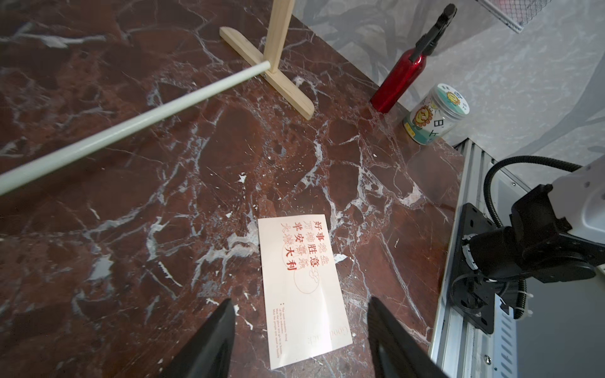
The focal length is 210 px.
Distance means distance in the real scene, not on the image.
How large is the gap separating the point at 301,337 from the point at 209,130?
26.7 cm

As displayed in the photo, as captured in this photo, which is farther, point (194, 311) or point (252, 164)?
point (252, 164)

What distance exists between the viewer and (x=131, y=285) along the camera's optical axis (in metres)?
0.195

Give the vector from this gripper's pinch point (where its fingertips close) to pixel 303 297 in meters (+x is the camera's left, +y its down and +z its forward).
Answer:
(-0.003, 0.066, 0.145)

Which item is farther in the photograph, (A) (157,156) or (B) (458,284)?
(B) (458,284)

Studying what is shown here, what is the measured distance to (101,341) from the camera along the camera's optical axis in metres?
0.173

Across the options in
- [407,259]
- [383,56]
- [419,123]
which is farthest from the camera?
[383,56]

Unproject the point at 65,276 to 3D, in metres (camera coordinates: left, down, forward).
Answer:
(0.204, 0.072, 0.183)

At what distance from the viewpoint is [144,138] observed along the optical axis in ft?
0.853

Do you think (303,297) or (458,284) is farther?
(458,284)

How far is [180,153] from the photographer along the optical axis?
0.267 m

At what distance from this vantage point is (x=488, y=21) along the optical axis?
40.5 cm

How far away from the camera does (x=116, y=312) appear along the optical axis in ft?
0.603

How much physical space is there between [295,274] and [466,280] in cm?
26.5

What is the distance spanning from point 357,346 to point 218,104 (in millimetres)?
351

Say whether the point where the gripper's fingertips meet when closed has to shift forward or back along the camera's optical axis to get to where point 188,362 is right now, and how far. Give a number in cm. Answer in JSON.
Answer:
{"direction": "back", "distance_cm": 3.4}

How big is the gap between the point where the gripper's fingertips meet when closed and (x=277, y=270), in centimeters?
15.6

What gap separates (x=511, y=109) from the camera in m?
0.463

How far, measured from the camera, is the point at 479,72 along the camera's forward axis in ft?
1.495

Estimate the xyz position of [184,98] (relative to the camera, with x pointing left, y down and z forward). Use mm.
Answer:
(151, -109, 275)

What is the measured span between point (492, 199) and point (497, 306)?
22.1 cm

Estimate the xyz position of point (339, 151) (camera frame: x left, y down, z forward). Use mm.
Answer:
(-66, -58, 365)

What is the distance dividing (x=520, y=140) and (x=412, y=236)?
0.401 m

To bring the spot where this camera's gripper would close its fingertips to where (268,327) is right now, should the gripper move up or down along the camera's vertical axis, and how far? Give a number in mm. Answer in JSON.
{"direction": "down", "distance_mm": 83}

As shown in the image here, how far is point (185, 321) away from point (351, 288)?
0.183m

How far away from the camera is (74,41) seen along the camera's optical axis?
285 millimetres

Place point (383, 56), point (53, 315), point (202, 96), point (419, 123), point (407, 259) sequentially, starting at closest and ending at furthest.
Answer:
point (53, 315) < point (202, 96) < point (407, 259) < point (419, 123) < point (383, 56)
